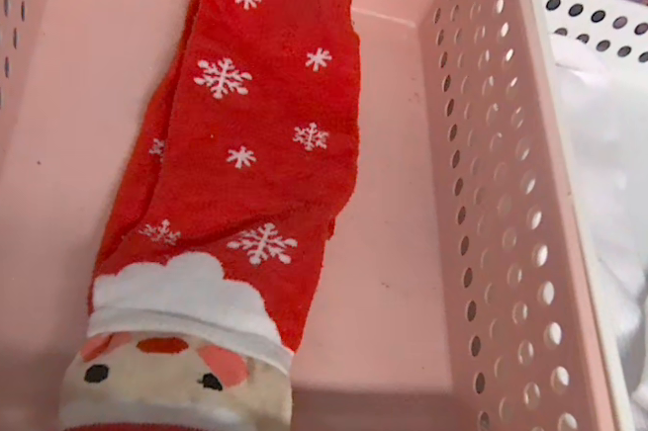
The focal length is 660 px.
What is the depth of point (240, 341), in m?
0.23
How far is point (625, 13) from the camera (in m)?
0.37
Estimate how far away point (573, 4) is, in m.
0.37
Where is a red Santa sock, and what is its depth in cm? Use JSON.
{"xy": [241, 172], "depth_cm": 27.3}
